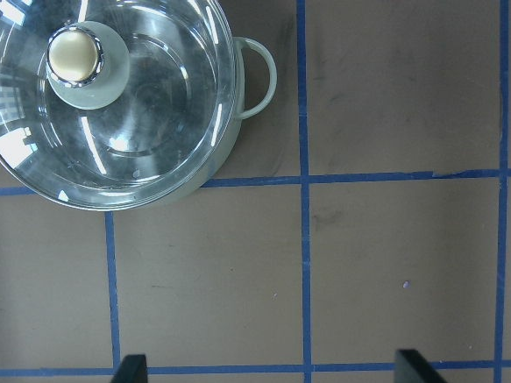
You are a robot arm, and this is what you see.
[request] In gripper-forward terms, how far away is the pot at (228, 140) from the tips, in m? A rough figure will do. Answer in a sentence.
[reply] The fingertips would draw level with the pot at (228, 140) after a forward move of 0.24 metres.
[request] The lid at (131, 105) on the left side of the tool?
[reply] yes
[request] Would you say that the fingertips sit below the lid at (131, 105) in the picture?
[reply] Yes.
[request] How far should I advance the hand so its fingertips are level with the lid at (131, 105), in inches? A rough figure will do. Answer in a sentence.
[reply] Counting only the direction the gripper points, the lid at (131, 105) is ahead of the jaw tips by 10 inches.
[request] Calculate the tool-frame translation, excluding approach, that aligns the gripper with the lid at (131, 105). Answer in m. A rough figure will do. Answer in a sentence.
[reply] To center the lid at (131, 105) on the tool axis, the gripper moves 0.12 metres to the left and 0.14 metres up.
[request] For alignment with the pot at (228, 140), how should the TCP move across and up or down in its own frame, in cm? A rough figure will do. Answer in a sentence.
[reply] To center the pot at (228, 140) on the tool axis, the gripper moves 2 centimetres to the left and 10 centimetres up.
